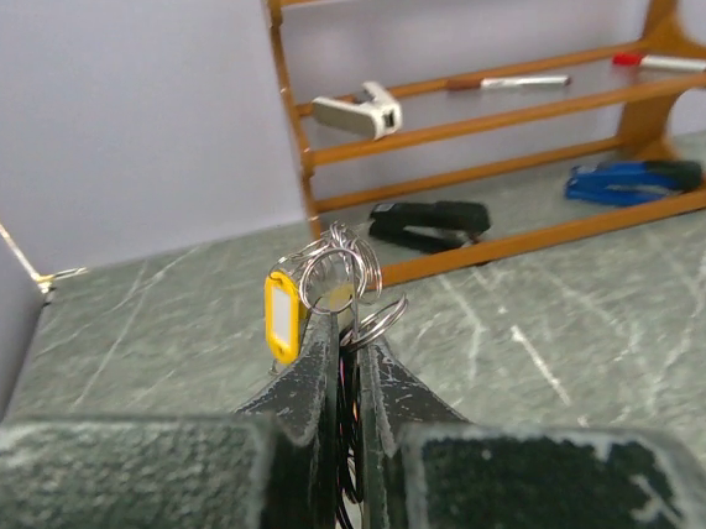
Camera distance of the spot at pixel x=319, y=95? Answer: 0.596 meters
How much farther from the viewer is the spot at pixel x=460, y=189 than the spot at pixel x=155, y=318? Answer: 0.129 meters
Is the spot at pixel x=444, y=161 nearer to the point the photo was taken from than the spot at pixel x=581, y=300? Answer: No
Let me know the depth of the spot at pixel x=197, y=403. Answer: 0.461 meters
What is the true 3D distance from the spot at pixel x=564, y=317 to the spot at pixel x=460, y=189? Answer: 0.262 meters
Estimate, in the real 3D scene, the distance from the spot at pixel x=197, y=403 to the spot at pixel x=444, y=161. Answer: 0.463 meters
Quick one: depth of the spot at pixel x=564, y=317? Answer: 0.492 meters
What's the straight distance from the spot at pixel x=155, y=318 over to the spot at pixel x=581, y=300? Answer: 0.475 meters
